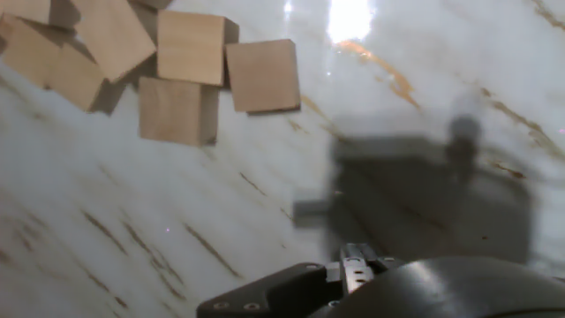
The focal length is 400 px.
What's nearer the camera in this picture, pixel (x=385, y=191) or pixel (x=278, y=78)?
Pixel (x=278, y=78)
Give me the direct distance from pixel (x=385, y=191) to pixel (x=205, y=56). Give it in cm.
22.8cm
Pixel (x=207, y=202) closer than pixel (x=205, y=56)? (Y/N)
N
